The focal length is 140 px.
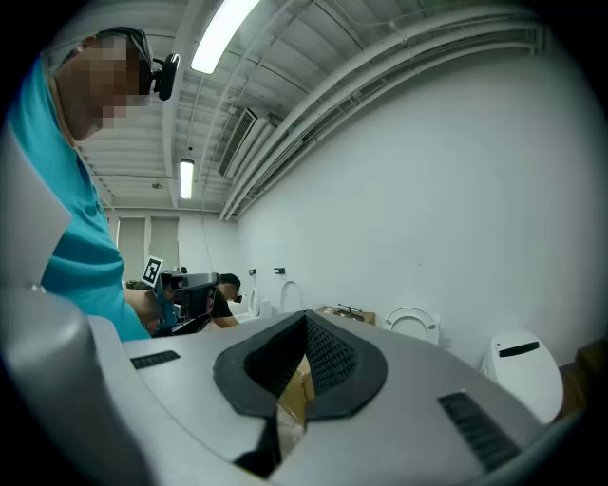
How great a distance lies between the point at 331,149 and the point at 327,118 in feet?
1.246

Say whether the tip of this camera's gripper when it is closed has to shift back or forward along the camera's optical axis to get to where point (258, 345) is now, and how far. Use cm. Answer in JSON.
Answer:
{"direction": "back", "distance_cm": 3.7}

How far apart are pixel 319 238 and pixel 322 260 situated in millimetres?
238

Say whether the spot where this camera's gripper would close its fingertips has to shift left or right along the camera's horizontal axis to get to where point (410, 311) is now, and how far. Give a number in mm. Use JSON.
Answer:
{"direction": "right", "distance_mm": 648}

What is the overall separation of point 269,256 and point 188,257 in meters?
2.156

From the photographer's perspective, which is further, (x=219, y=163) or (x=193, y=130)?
(x=219, y=163)

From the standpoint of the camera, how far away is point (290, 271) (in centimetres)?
193.7

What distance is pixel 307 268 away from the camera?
169.3cm

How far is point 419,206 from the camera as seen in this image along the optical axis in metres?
0.845

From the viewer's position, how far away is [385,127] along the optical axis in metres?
0.945

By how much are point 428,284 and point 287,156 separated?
205.5cm

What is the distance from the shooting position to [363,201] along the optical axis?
45.94 inches

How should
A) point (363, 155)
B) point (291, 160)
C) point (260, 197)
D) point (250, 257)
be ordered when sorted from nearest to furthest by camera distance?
point (363, 155)
point (291, 160)
point (260, 197)
point (250, 257)

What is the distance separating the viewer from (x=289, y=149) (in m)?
1.623

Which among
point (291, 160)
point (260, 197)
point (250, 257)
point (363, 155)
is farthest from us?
point (250, 257)

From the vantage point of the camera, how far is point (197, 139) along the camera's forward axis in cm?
134.0

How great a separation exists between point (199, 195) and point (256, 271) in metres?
2.069

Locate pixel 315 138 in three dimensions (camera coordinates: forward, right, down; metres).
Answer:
(1.408, 0.108, -1.168)

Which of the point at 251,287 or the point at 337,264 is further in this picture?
the point at 251,287

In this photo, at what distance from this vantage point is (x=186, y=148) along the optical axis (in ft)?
4.596

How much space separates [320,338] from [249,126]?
5.824 ft

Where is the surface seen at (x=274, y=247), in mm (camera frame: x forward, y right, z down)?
(2227, -511, 98)

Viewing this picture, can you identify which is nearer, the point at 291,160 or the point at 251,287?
the point at 291,160

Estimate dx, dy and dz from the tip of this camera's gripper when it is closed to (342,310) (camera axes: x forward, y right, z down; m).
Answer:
(1.169, 0.356, 0.622)

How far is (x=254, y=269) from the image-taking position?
111.45 inches

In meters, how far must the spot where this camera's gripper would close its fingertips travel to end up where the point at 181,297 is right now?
0.291

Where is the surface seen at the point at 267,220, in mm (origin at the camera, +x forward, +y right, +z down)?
(2372, -663, -349)
